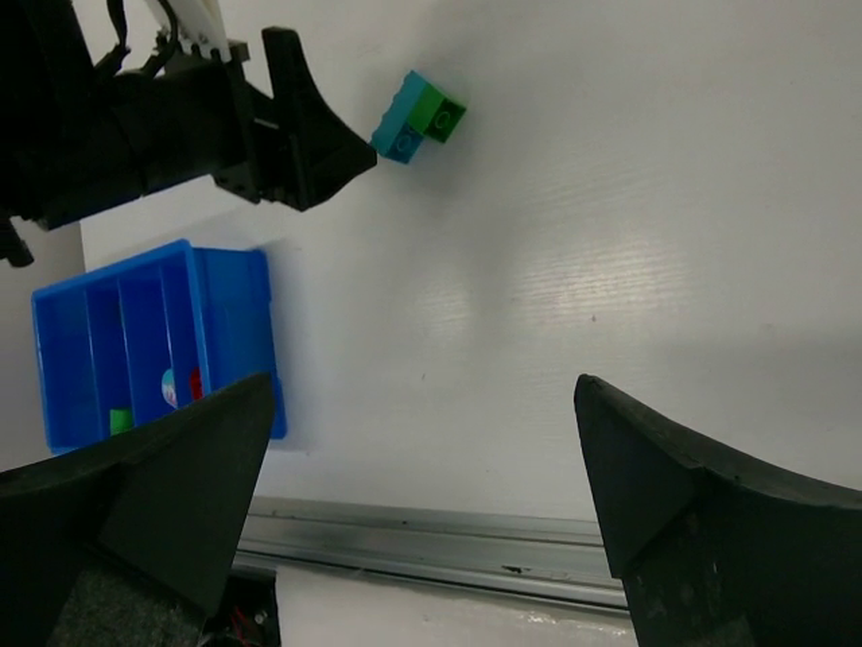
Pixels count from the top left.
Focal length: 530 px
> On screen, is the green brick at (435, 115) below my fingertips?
No.
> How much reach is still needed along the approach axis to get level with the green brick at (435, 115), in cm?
28.0 cm from the fingertips.
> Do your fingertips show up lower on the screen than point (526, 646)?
No.
